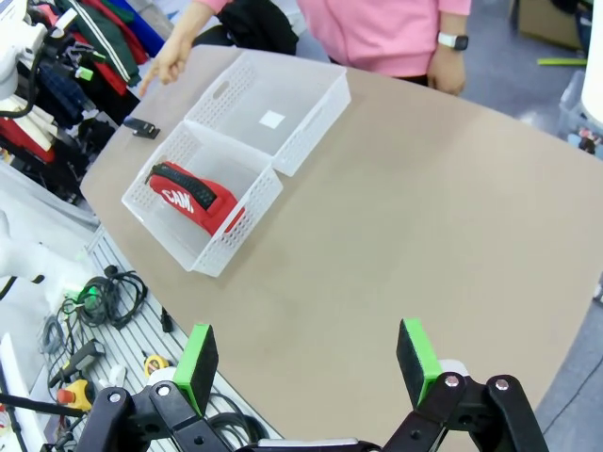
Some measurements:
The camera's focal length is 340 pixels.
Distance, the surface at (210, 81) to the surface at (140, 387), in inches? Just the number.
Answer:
31.3
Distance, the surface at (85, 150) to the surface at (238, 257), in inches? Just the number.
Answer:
139.3
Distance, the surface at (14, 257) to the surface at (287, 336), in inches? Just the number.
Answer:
28.9
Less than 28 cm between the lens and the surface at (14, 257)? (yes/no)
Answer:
no
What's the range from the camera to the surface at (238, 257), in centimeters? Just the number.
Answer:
56.0
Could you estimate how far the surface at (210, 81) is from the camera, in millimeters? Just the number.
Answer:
834
